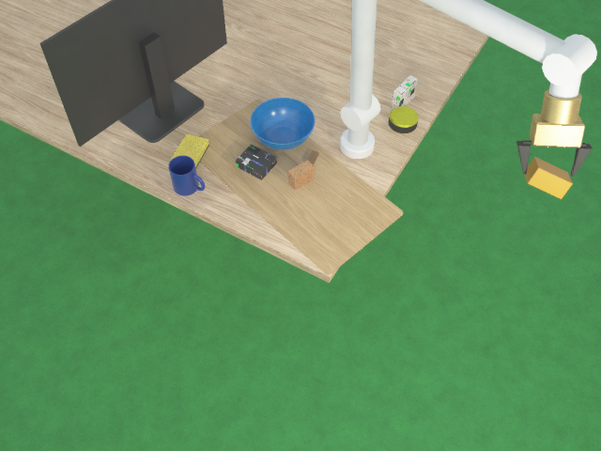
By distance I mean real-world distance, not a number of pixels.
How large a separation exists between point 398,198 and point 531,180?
1365 millimetres

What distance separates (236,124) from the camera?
6.764ft

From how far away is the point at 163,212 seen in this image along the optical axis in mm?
2851

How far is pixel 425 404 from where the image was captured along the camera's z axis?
7.807ft

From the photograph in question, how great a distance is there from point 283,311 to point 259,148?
81.9cm

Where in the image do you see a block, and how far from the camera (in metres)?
[547,178], 1.527 metres

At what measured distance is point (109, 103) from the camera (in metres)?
1.898

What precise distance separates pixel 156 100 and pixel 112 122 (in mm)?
144

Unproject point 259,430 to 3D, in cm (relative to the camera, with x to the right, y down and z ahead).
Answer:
(-13.6, 68.1, 232.5)

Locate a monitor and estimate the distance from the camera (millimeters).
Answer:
(133, 64), 1887 millimeters

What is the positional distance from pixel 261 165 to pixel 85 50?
53.9 centimetres

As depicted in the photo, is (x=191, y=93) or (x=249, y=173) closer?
(x=249, y=173)

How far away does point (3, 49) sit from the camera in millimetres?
2257

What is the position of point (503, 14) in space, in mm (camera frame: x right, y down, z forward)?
(418, -433, 1439)

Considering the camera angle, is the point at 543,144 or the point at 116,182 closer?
the point at 543,144

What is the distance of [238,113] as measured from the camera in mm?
2089

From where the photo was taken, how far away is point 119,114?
6.406 ft

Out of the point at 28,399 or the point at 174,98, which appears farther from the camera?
the point at 28,399

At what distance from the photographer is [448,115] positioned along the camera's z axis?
317.7cm
